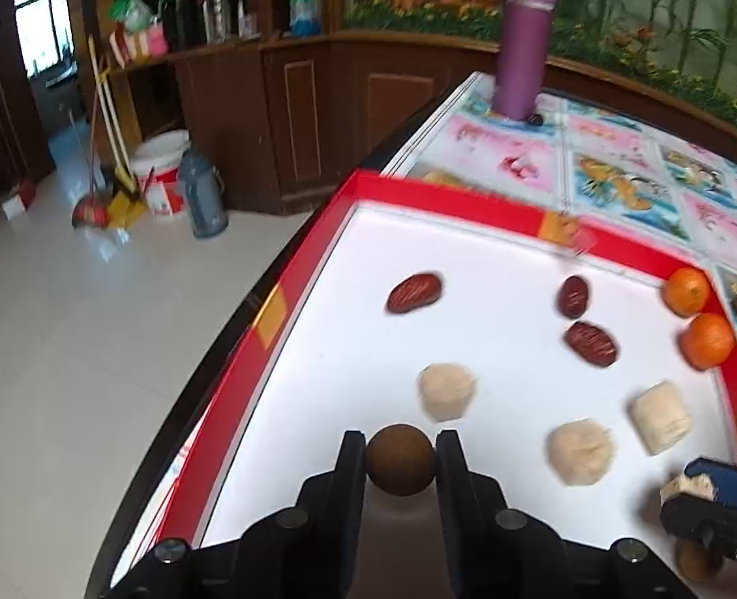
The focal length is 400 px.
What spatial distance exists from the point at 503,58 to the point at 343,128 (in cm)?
107.8

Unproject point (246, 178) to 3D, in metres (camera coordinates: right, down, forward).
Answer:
(-0.487, -0.488, 1.497)

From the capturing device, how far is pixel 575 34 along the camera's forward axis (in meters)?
0.957

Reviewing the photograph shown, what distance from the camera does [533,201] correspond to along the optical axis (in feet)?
1.003

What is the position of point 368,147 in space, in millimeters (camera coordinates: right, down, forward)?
(-5, -570, 1429)

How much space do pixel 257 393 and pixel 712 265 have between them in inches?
14.55

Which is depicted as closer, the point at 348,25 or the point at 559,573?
the point at 559,573

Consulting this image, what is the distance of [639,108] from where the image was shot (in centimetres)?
94.4

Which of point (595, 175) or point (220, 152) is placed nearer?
point (595, 175)

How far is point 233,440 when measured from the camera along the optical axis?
0.145 metres

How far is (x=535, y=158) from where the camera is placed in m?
0.369

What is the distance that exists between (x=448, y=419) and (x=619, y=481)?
8.3 cm

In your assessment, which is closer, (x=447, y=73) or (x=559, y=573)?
(x=559, y=573)

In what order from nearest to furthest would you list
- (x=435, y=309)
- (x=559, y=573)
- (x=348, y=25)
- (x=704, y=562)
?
(x=559, y=573) < (x=704, y=562) < (x=435, y=309) < (x=348, y=25)

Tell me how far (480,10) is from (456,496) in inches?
54.12

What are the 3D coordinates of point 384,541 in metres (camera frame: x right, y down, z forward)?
(0.005, 0.085, 0.123)

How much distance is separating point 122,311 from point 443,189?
4.515 feet

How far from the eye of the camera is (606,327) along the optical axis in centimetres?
19.9

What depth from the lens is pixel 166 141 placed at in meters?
1.509

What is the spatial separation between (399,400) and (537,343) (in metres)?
0.079

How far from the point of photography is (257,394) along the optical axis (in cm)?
16.3

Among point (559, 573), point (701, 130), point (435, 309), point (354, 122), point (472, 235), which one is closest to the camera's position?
point (559, 573)

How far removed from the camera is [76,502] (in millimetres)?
764
